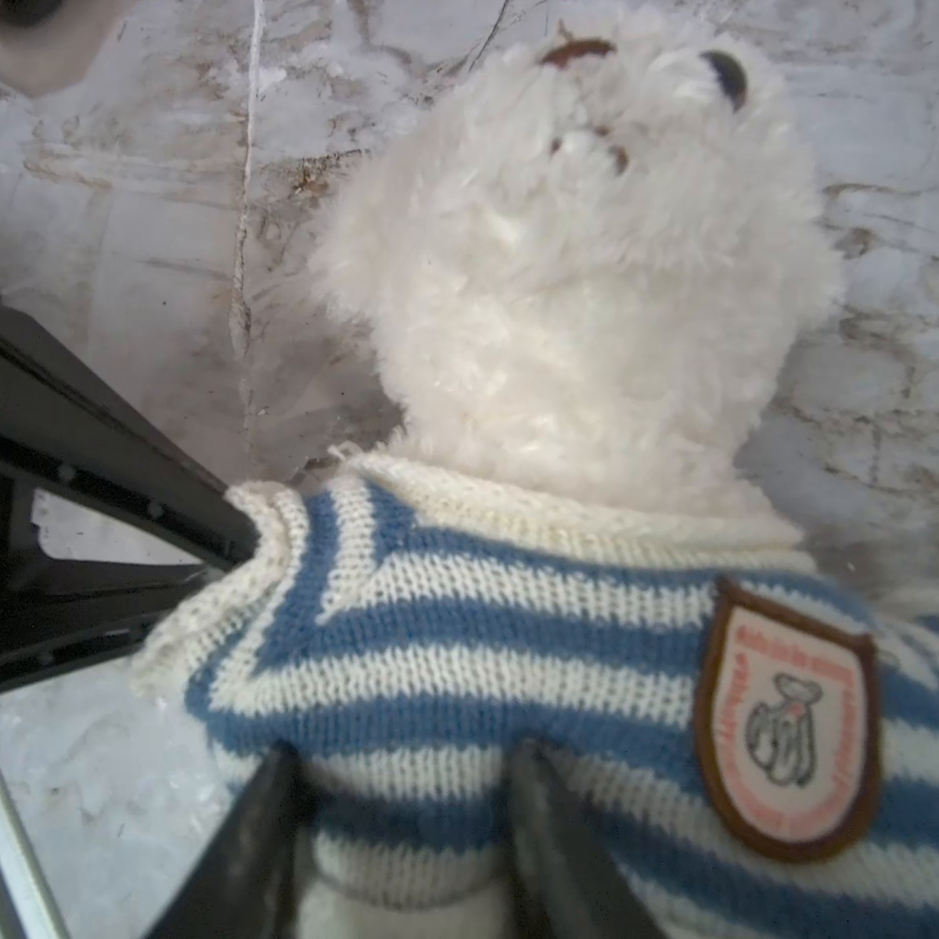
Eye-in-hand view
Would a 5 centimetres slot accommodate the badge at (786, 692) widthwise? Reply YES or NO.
YES

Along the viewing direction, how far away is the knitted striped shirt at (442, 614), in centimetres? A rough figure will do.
The camera is 9 centimetres from the knitted striped shirt at (442, 614).

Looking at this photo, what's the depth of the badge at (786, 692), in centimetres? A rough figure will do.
Roughly 8 centimetres from the viewpoint.

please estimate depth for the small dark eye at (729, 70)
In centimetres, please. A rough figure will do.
Depth: 10 centimetres.

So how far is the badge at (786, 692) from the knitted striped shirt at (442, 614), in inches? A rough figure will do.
Roughly 2 inches in a straight line.

